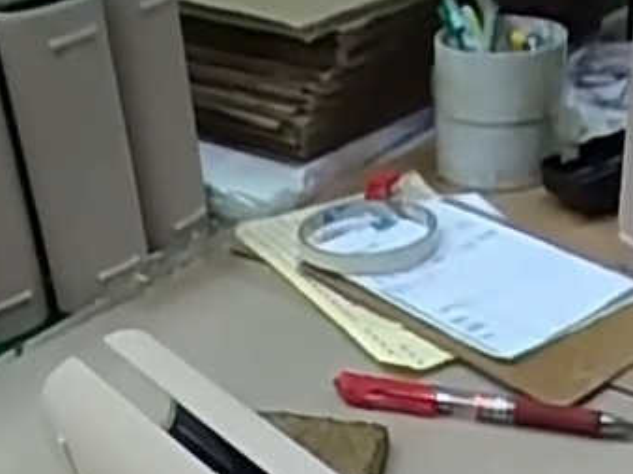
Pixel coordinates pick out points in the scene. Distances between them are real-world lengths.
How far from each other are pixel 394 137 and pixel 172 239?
7.06 inches

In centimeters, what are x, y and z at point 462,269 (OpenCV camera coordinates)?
(7.9, 1.8, 63.3)

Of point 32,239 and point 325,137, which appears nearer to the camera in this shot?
point 32,239

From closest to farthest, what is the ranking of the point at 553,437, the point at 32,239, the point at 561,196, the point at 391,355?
the point at 553,437
the point at 391,355
the point at 32,239
the point at 561,196

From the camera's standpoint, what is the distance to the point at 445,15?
0.735m

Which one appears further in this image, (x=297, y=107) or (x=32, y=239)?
(x=297, y=107)

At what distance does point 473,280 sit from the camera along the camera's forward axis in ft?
2.036

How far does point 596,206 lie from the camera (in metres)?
0.754

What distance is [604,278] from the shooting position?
0.625m

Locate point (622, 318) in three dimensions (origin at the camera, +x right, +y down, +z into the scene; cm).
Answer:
(15.6, 4.2, 59.8)

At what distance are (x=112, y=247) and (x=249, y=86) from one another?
5.72 inches

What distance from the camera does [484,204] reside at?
0.713m

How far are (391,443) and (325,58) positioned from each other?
11.21 inches

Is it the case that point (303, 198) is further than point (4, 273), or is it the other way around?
point (303, 198)

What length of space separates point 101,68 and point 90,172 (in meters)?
0.060

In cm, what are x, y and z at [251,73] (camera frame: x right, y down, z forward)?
(-4.2, -10.3, 73.4)

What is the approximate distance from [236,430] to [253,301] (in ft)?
0.681

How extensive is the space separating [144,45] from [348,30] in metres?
0.132

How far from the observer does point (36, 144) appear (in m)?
0.632

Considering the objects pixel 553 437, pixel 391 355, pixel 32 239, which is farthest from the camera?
pixel 32 239

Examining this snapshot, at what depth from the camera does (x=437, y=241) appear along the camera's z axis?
0.661m

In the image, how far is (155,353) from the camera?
484 millimetres

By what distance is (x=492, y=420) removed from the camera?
20.95 inches
